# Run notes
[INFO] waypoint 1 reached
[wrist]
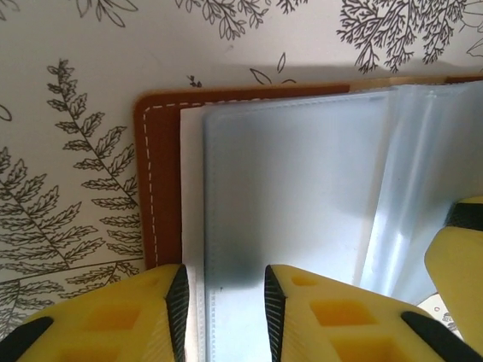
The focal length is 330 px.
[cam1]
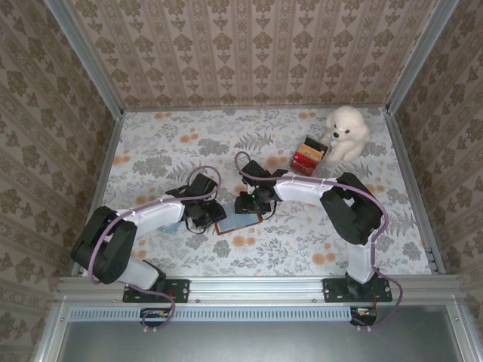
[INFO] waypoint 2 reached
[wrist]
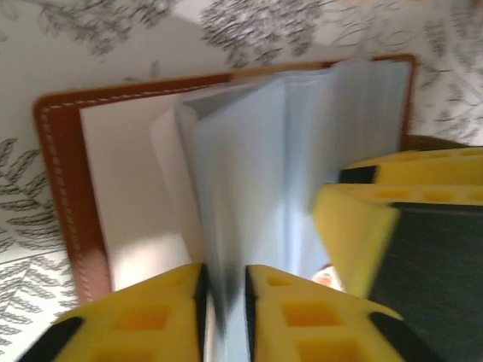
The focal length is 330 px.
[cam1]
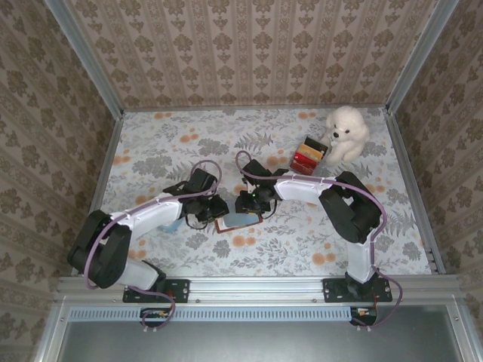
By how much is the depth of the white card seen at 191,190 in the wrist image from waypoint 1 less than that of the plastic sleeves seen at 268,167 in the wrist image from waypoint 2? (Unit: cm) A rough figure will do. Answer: 3 centimeters
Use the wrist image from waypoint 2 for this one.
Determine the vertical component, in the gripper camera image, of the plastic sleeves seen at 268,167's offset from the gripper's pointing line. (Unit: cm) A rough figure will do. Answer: up 2 centimeters
